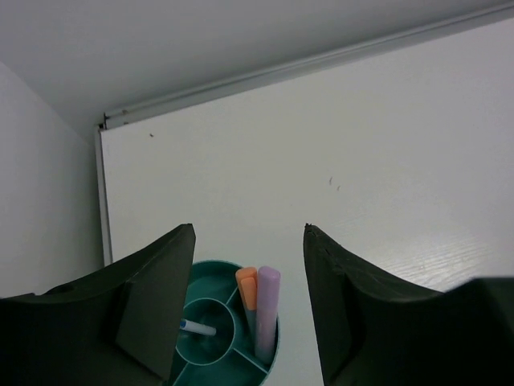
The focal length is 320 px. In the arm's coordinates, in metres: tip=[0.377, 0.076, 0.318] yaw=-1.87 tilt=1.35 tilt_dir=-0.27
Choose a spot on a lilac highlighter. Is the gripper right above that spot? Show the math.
Lilac highlighter: pixel (268, 289)
Spot straight below the gripper: (276, 297)
Offset right in the image ≈ -0.006 m
Offset up in the image ≈ 0.007 m
Image right, in the arm's axes = (cos(yaw), sin(yaw)) = (cos(-1.87), sin(-1.87)) = (-0.295, -0.956)
Image up, in the arm's axes = (-sin(yaw), cos(yaw)) = (0.956, -0.295)
Move = offset right · image right + offset up · image up = -0.006 · (-0.295, -0.956) + 0.007 · (0.956, -0.295) = (0.008, 0.004) m
New position = tip + move = (0.377, 0.076) + (0.008, 0.004) = (0.385, 0.080) m
Length of the move = √(0.008² + 0.004²) = 0.009 m
Lined up (within 0.02 m)? 0.009 < 0.02, so yes
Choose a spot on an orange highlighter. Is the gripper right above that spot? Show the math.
Orange highlighter: pixel (246, 275)
Spot straight below the gripper: (276, 297)
Offset right in the image ≈ -0.029 m
Offset up in the image ≈ 0.023 m
Image right, in the arm's axes = (cos(yaw), sin(yaw)) = (cos(-1.87), sin(-1.87)) = (-0.295, -0.956)
Image up, in the arm's axes = (-sin(yaw), cos(yaw)) = (0.956, -0.295)
Move = offset right · image right + offset up · image up = -0.029 · (-0.295, -0.956) + 0.023 · (0.956, -0.295) = (0.031, 0.021) m
New position = tip + move = (0.377, 0.076) + (0.031, 0.021) = (0.408, 0.097) m
Length of the move = √(0.031² + 0.021²) = 0.037 m
Lined up (within 0.02 m)? 0.037 ≥ 0.02, so no
